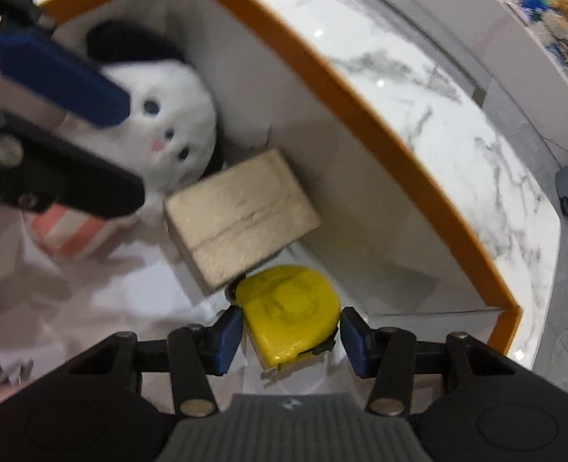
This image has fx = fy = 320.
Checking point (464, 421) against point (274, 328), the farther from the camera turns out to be point (274, 328).
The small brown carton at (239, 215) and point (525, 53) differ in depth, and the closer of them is the small brown carton at (239, 215).
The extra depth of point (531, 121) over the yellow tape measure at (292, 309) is 39.5 in.
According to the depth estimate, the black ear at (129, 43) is 4.7 in from the camera.
